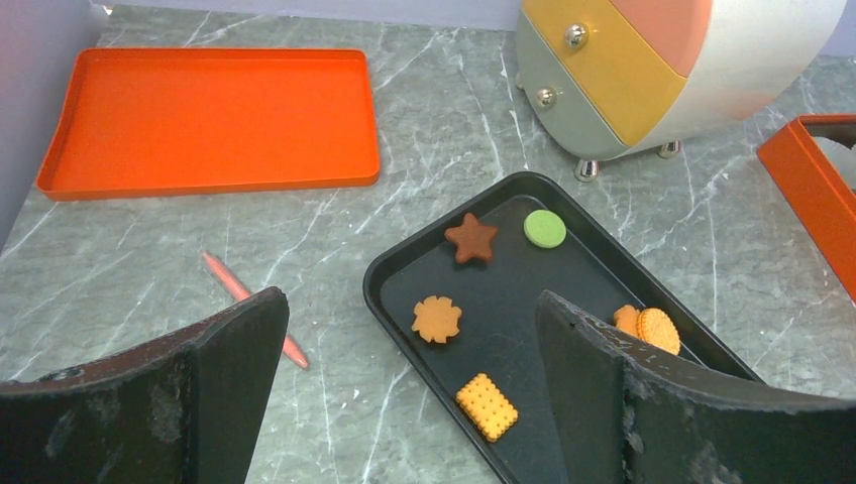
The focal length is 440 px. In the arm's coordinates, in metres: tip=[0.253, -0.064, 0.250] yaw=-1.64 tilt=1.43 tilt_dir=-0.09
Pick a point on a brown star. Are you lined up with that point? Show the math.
Brown star: at (470, 236)
Spot straight below the gripper: (377, 416)
Offset right in the image ≈ 0.079 m
Offset up in the image ≈ 0.165 m
Image right, in the arm's axes = (cos(yaw), sin(yaw)) = (cos(-1.64), sin(-1.64)) = (-0.069, -0.998)
Image up, in the arm's axes = (-sin(yaw), cos(yaw)) = (0.998, -0.069)
Move = offset right * image right + offset up * image up = 0.079 * (-0.069, -0.998) + 0.165 * (0.998, -0.069) = (0.159, -0.090) m
Goal = tip + move = (0.253, -0.064) + (0.159, -0.090) = (0.412, -0.154) m
Distance to move = sqrt(0.159^2 + (-0.090)^2) = 0.183 m
Lined up (within 0.02 m)? 0.183 >= 0.02, so no
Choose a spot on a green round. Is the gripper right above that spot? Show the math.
Green round: at (545, 231)
Spot straight below the gripper: (377, 416)
Offset right in the image ≈ 0.161 m
Offset up in the image ≈ 0.184 m
Image right, in the arm's axes = (cos(yaw), sin(yaw)) = (cos(-1.64), sin(-1.64)) = (-0.069, -0.998)
Image up, in the arm's axes = (-sin(yaw), cos(yaw)) = (0.998, -0.069)
Move = offset right * image right + offset up * image up = 0.161 * (-0.069, -0.998) + 0.184 * (0.998, -0.069) = (0.173, -0.173) m
Goal = tip + move = (0.253, -0.064) + (0.173, -0.173) = (0.426, -0.237) m
Distance to move = sqrt(0.173^2 + (-0.173)^2) = 0.245 m
Lined up (within 0.02 m)? 0.245 >= 0.02, so no
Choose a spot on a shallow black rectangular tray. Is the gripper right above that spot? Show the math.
Shallow black rectangular tray: at (590, 271)
Spot straight below the gripper: (377, 416)
Offset right in the image ≈ 0.206 m
Offset up in the image ≈ 0.145 m
Image right, in the arm's axes = (cos(yaw), sin(yaw)) = (cos(-1.64), sin(-1.64)) = (-0.069, -0.998)
Image up, in the arm's axes = (-sin(yaw), cos(yaw)) = (0.998, -0.069)
Move = offset right * image right + offset up * image up = 0.206 * (-0.069, -0.998) + 0.145 * (0.998, -0.069) = (0.130, -0.216) m
Goal = tip + move = (0.253, -0.064) + (0.130, -0.216) = (0.383, -0.280) m
Distance to move = sqrt(0.130^2 + (-0.216)^2) = 0.252 m
Lined up (within 0.02 m)? 0.252 >= 0.02, so no
